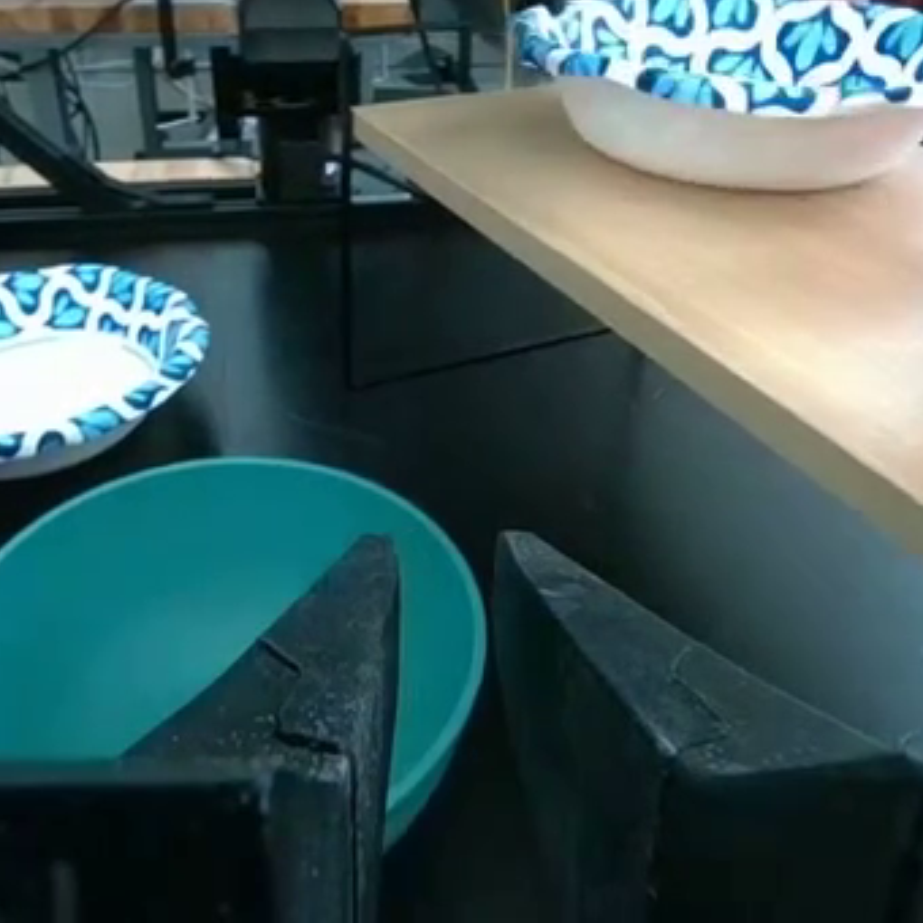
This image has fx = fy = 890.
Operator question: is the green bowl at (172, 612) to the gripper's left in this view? yep
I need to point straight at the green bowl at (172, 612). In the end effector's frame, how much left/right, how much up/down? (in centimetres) left by 8.3 cm, down by 10.9 cm
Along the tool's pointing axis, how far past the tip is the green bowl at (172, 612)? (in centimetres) 16.9 cm
